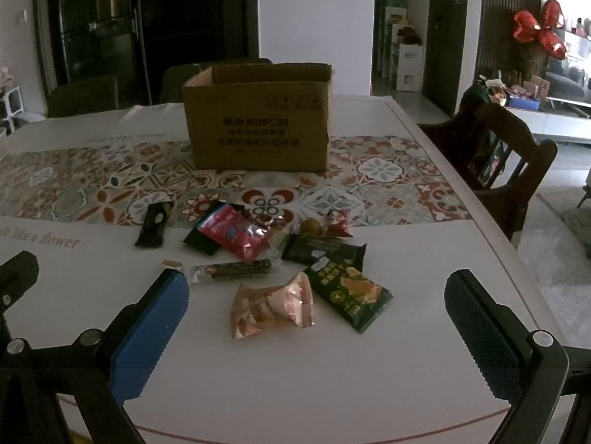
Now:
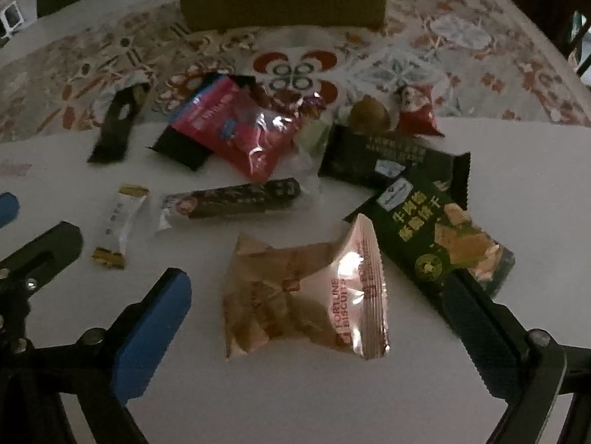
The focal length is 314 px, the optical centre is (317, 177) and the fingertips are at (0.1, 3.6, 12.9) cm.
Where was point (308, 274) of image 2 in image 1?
[275, 291]
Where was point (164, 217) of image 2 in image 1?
[196, 276]
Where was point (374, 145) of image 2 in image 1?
[311, 242]
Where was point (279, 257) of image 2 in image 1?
[261, 290]
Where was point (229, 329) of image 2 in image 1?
[234, 325]
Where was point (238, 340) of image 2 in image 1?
[239, 328]
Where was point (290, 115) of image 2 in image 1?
[266, 228]
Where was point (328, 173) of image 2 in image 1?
[286, 258]
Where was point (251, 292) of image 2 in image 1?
[248, 301]
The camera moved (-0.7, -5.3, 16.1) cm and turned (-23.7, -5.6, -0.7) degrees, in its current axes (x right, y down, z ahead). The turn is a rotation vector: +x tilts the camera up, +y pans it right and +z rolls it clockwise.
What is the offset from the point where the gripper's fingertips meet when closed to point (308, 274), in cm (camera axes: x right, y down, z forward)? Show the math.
Match in image 1: (275, 291)
Lens distortion: small
Without the rotation = (275, 291) rotated by (23.7, 5.6, 0.7) degrees = (307, 156)
Parallax in y = 156 − 274 = -118 px
Pixels from centre = 156 − 177 = -21 px
Depth = (focal length × move down − pixels from centre × move ahead) ÷ parallax = (314 × (-5.3) − (-21) × 16.1) ÷ (-118) = (-1664.2 − (-338.1)) ÷ (-118) = -1326.1 ÷ (-118) = 11.2 cm
Right of the camera = (x − centre x) × depth ÷ focal length = (308 − 317) × 11.2 ÷ 314 = -0.3 cm
Down from the camera = (y − centre y) × depth ÷ focal length = (274 − 177) × 11.2 ÷ 314 = 3.5 cm
Offset = (right, down, depth) − fingertips = (-0.3, 3.5, 11.2) − (0.1, 3.6, 12.9) = (-0.4, -0.1, -1.7) cm
Would the fingertips close on that exact spot? yes
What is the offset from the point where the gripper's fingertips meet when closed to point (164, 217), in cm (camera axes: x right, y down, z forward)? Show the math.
Match in image 1: (196, 276)
Lens distortion: too large to triangulate
Depth ≈ 16.7 cm
Right of the camera ≈ -8.9 cm
Down from the camera ≈ 2.3 cm
Offset = (right, down, depth) − fingertips = (-8.9, 2.3, 16.7) − (0.1, 3.6, 12.9) = (-9.0, -1.3, 3.8) cm
Would the fingertips close on that exact spot? no
